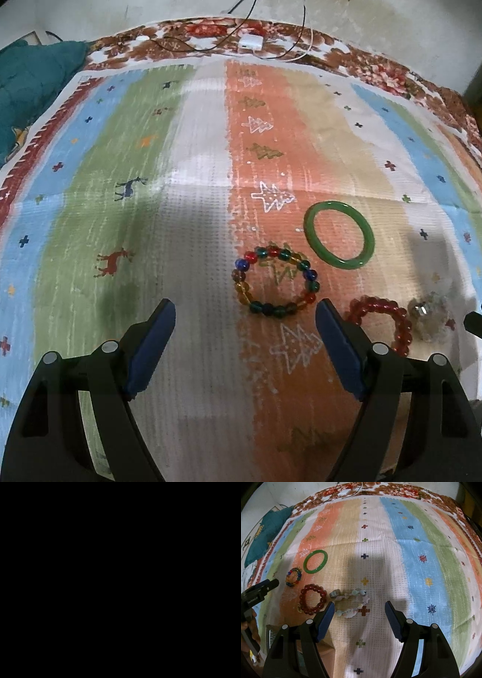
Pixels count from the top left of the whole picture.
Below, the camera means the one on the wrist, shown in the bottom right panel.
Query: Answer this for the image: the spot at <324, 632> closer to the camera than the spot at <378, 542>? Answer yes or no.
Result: Yes
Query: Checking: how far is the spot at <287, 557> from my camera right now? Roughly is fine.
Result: 25 cm, roughly.
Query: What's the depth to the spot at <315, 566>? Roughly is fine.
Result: Roughly 21 cm.
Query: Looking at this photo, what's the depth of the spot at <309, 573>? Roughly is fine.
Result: Maybe 21 cm.
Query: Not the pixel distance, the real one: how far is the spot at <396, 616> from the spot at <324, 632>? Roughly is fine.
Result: It comes to 7 cm.
